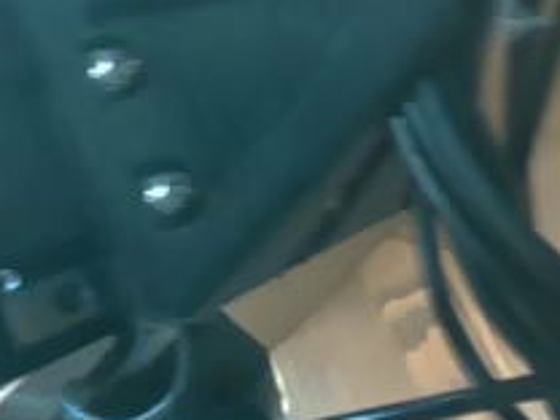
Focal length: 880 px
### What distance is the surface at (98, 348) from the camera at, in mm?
173 millimeters

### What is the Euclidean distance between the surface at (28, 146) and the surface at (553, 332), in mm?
92 millimeters

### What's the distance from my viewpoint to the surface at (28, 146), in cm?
16 centimeters

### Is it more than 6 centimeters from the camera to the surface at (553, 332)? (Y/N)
Y

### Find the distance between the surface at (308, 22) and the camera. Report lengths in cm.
12 centimeters

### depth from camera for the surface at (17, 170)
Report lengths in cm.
16 centimeters

